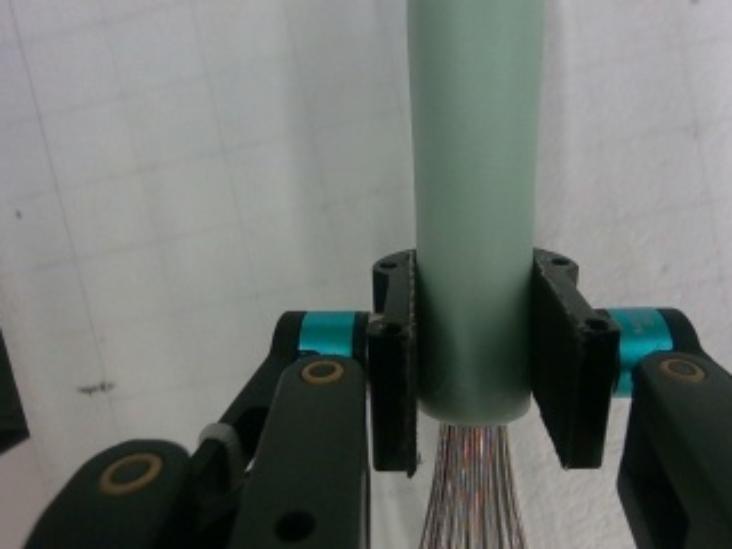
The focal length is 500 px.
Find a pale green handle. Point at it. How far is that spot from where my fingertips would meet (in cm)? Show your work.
Where the fingertips would meet: at (457, 303), depth: about 11.2 cm
Pale green handle: at (474, 37), depth: about 7.9 cm
Ahead = object depth - fingertip depth = 7.9 - 11.2 = -3.3 cm
Right of the fingertips: about 0.0 cm
Down from the fingertips: about -4.4 cm
Straight-line distance = sqrt(ahead^2 + right^2 + down^2) = sqrt((-3.3)^2 + 0.0^2 + (-4.4)^2) = 5.5 cm
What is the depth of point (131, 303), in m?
0.131
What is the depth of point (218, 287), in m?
0.130
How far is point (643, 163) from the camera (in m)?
0.123
